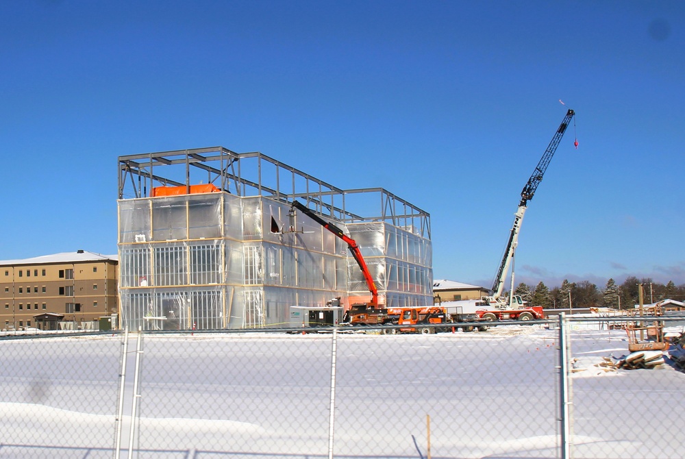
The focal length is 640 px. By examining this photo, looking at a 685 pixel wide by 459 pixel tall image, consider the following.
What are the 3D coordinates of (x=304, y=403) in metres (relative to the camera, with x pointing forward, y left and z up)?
(11.56, 0.69, -3.16)

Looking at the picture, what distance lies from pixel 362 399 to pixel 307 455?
4.16 metres

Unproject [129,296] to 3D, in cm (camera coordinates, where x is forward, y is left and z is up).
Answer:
(4522, 1509, -474)

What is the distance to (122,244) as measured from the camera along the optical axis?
150 feet

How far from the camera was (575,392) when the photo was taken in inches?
497

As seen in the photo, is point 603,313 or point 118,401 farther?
point 603,313

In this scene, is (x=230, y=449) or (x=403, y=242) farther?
(x=403, y=242)

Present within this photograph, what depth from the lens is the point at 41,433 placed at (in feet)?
31.4

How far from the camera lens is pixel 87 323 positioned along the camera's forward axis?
234ft

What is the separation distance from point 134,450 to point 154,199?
128ft

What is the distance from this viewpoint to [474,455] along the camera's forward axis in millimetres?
7934

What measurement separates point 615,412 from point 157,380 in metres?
9.64

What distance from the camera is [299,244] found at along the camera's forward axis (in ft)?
169

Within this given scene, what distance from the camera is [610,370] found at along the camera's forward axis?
16.1 metres

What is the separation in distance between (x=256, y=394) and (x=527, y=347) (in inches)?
531

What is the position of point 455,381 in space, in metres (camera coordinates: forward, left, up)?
(14.35, -2.55, -3.42)

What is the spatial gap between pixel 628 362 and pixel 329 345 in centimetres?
1053

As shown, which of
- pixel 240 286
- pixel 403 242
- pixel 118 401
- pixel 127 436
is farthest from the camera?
pixel 403 242

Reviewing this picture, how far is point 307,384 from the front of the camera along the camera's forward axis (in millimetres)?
13641

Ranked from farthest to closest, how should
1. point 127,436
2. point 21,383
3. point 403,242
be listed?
point 403,242 → point 21,383 → point 127,436

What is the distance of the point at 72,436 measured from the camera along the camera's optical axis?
9.35 meters

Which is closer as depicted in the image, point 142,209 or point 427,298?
point 142,209

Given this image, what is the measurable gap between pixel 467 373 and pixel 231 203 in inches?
1261
